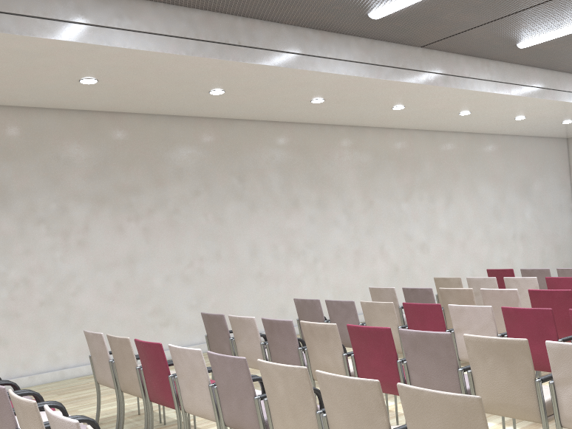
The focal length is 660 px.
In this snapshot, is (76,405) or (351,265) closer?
(76,405)

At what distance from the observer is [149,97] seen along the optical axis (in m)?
8.36

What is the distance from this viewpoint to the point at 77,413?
6.46m

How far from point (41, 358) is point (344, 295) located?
5.23 m

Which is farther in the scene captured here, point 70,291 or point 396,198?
point 396,198

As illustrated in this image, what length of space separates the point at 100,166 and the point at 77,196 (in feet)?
1.75

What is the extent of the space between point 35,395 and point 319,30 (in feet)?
17.0

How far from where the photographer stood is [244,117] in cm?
1021

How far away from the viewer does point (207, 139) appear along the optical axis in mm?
9958

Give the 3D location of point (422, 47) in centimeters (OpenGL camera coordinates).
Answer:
(184, 225, -891)

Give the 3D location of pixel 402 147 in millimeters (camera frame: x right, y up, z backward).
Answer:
(2232, 1287, -12623)

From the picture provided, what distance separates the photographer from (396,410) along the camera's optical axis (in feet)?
17.3

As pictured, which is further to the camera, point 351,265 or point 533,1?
point 351,265

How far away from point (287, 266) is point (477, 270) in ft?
16.5

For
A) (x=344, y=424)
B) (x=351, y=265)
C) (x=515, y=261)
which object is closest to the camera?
(x=344, y=424)

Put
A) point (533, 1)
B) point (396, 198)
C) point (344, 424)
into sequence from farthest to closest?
point (396, 198)
point (533, 1)
point (344, 424)

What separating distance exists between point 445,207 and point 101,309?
292 inches

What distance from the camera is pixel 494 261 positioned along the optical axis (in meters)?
14.1

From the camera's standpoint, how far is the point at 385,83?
28.2ft

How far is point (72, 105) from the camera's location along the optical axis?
846 cm

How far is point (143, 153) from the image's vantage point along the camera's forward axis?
928 cm

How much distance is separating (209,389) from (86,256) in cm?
487

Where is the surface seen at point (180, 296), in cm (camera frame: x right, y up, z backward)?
(-153, -119, -947)
